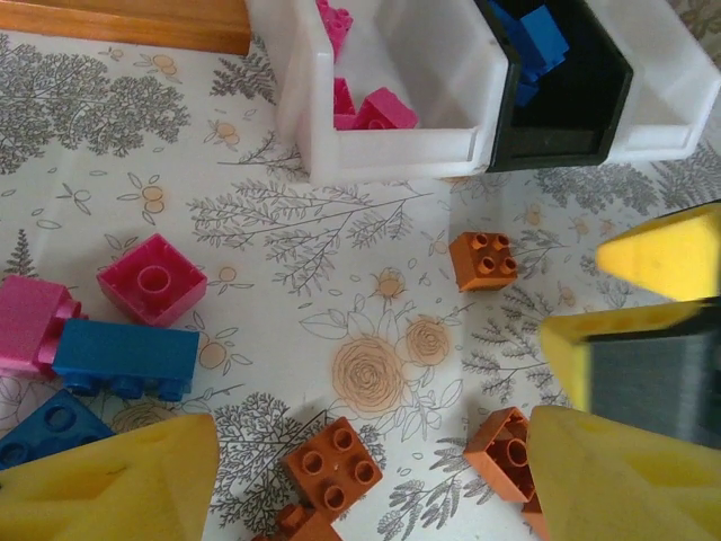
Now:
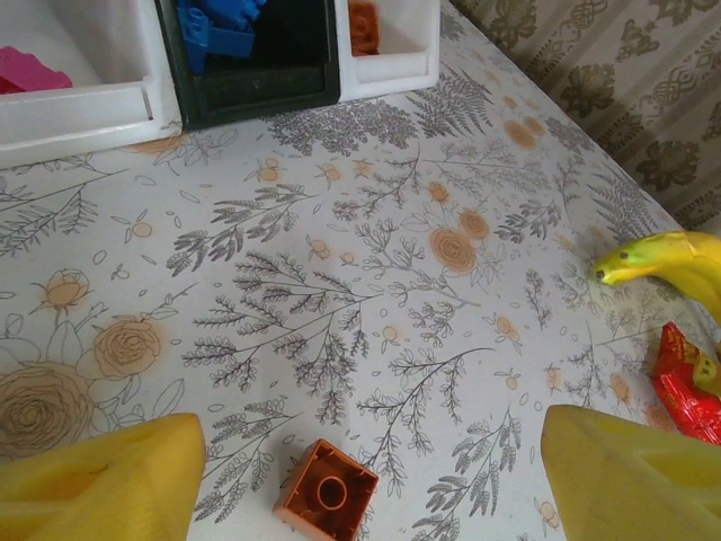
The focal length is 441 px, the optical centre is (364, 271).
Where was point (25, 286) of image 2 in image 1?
[366, 275]
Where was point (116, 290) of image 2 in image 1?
[422, 293]
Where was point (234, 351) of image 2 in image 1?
[499, 368]
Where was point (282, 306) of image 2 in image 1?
[535, 339]
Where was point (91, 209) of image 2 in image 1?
[408, 222]
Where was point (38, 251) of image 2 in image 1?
[375, 249]
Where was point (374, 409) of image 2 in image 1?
hidden
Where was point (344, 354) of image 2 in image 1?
hidden
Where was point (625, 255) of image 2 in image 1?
out of view
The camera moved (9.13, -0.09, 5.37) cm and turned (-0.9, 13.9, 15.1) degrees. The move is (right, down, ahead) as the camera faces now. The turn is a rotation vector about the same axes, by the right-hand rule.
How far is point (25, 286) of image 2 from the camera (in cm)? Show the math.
In image 1: (366, 275)
Lens distortion: small
Corrected for the turn = (366, 275) rotated by (0.9, -13.9, -15.1) degrees = (258, 282)
Parallax in x = 258 - 25 = 233 px
Pixels from centre = 258 - 364 = -106 px
Depth = (focal length * move right - pixels from centre * move ahead) / parallax = (441 * 9.13 - (-106) * 5.37) / 233 = (4026.33 - (-569.22)) / 233 = 4595.55 / 233 = 19.7 cm
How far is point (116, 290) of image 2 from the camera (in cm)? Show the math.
In image 1: (422, 293)
Lens distortion: small
Corrected for the turn = (422, 293) rotated by (0.9, -13.9, -15.1) degrees = (319, 284)
Parallax in x = 319 - 116 = 203 px
Pixels from centre = 319 - 364 = -45 px
Depth = (focal length * move right - pixels from centre * move ahead) / parallax = (441 * 9.13 - (-45) * 5.37) / 203 = (4026.33 - (-241.65)) / 203 = 4267.98 / 203 = 21.0 cm
